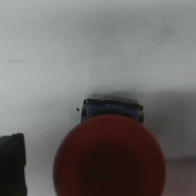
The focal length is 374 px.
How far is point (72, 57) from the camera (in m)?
0.201
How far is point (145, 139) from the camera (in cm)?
13.2
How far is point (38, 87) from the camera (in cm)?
20.0
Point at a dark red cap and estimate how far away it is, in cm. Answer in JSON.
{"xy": [109, 172], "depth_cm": 12.9}
